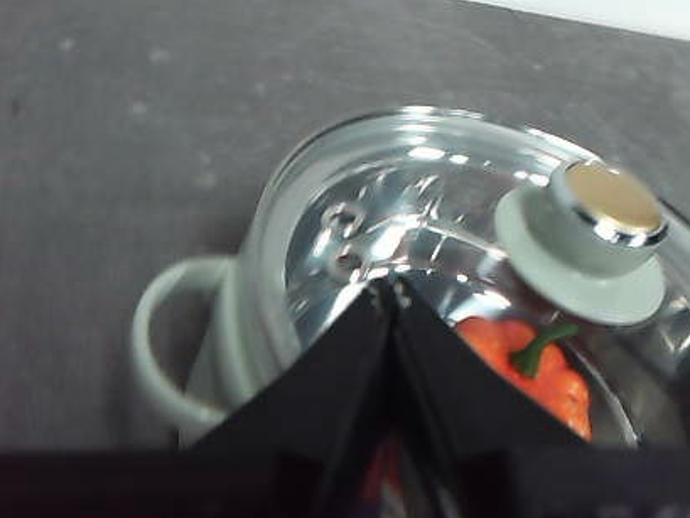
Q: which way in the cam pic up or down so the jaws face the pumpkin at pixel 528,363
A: Move the hand down.
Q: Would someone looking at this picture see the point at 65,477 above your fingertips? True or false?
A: False.
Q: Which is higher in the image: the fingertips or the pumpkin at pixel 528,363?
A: In the image, the fingertips appear higher than the pumpkin at pixel 528,363.
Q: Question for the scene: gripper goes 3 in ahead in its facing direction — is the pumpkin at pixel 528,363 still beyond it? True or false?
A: true
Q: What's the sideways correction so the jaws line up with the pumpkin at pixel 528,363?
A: About 2.3 in to the right, I think.
